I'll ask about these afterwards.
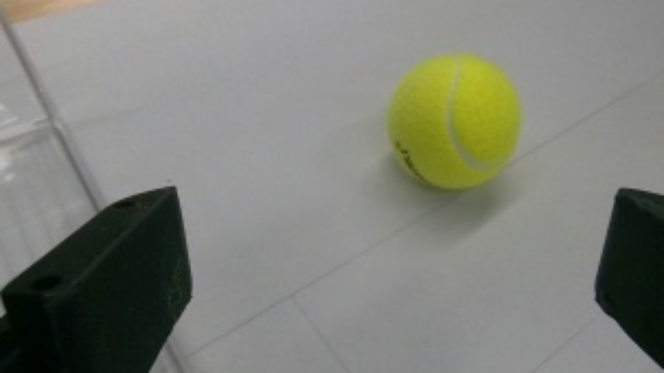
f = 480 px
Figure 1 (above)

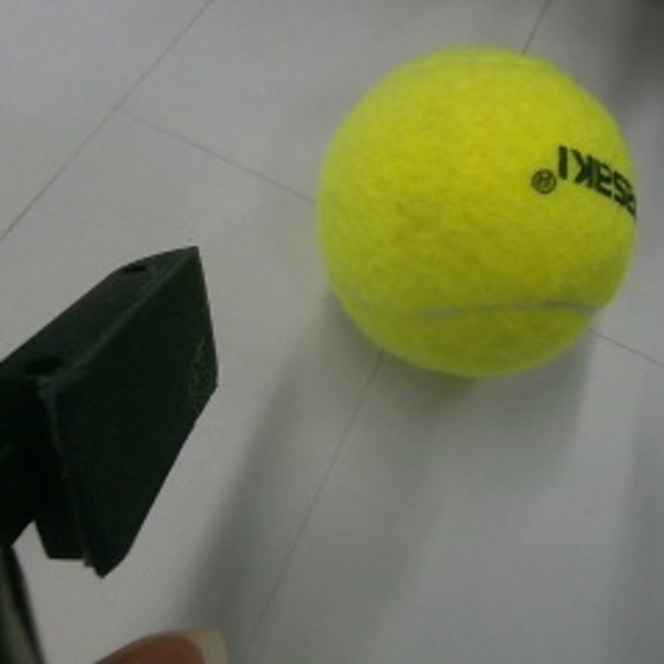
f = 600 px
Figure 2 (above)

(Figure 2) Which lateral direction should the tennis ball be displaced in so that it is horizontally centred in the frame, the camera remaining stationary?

left

